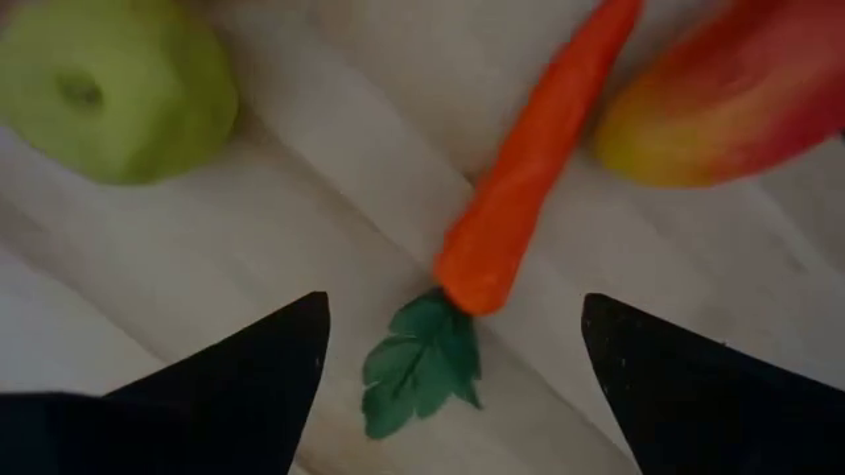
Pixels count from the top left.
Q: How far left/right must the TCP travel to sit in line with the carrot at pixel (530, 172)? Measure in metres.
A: It's 0.032 metres to the right.
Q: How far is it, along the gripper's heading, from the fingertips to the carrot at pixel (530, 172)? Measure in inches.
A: Estimated 3.0 inches.
